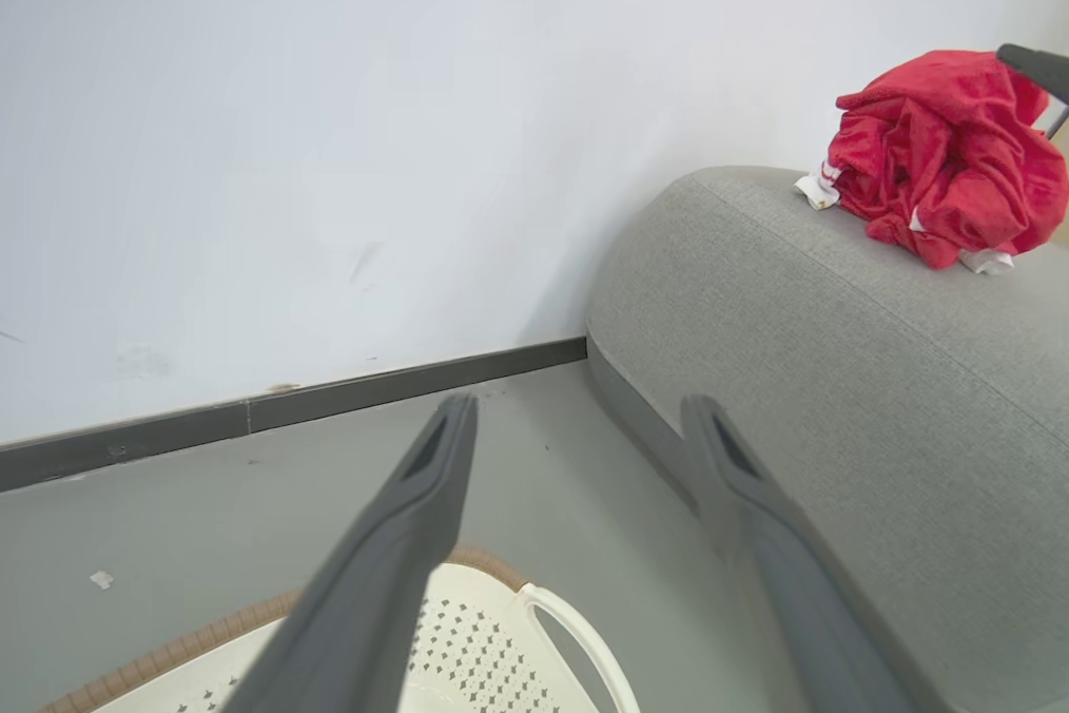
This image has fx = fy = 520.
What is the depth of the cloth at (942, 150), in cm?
41.1
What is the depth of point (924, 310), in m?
0.393
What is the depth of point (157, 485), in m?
0.436
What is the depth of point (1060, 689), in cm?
34.3
